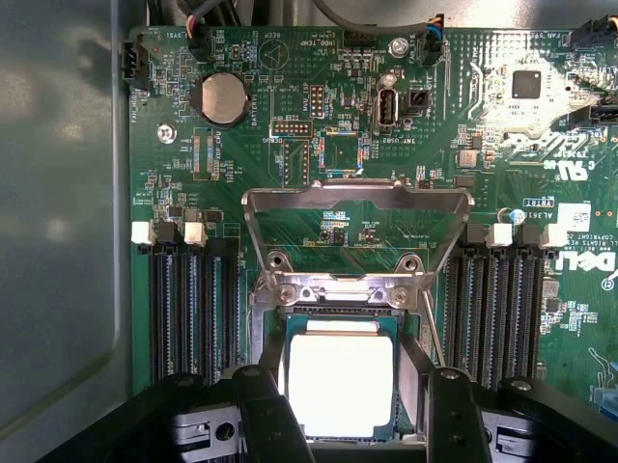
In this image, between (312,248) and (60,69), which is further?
(312,248)

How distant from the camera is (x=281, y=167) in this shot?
0.157 meters

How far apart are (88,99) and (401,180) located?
0.122m

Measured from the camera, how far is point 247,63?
154mm

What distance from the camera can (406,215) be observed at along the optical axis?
156 millimetres

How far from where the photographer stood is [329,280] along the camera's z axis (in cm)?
15.2

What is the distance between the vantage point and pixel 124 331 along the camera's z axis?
0.523 feet

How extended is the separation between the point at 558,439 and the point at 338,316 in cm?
8.4

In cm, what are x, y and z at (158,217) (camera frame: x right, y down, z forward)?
(-6.3, -0.8, 16.0)

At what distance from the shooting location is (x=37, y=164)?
111 millimetres

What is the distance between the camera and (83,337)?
13.5 cm

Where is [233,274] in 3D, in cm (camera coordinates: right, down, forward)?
(-3.1, 1.6, 15.9)

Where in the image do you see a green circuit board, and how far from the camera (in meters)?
[385, 144], 0.154 meters

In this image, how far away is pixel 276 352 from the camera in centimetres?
12.9

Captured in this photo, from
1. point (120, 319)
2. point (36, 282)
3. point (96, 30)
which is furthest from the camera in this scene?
point (120, 319)

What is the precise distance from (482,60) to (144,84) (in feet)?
0.449

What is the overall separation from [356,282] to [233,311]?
53 millimetres

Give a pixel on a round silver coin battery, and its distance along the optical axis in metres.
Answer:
(219,97), 0.151 metres

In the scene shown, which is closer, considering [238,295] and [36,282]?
[36,282]
